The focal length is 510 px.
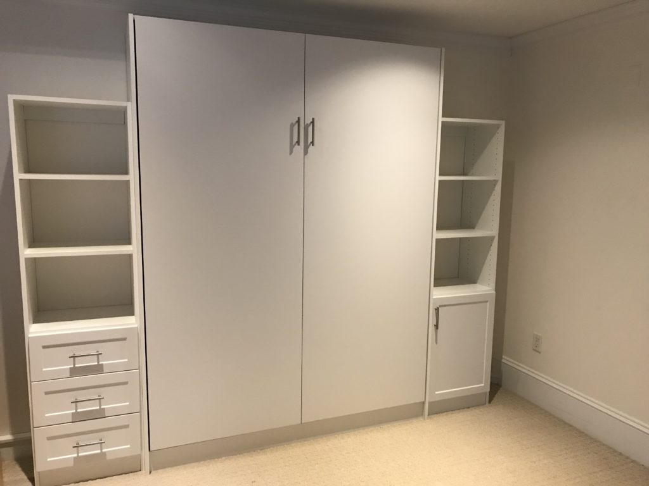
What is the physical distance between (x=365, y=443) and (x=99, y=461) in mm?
1314

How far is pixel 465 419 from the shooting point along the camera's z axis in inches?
118

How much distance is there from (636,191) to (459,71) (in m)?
1.30

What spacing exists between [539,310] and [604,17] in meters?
1.71

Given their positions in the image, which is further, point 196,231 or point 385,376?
point 385,376

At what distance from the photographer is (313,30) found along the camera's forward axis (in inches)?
114

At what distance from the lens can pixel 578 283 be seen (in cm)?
294

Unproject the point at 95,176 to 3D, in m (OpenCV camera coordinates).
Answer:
(-1.00, -0.29, 2.21)

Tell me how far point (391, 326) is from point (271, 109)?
4.40 ft

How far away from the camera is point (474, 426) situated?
2.94 meters

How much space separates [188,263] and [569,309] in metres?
2.20

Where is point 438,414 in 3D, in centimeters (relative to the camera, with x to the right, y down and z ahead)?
(69, 104, 306)

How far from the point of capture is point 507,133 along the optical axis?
3.43m

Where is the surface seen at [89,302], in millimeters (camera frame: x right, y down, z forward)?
(-1199, 305, 2588)

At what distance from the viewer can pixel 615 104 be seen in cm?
267

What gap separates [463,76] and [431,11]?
0.66 meters

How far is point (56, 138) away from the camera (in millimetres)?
2471

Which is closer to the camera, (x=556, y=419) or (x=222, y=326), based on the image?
(x=222, y=326)

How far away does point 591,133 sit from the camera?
2.81m

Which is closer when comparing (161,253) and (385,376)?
(161,253)

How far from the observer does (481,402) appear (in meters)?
3.21
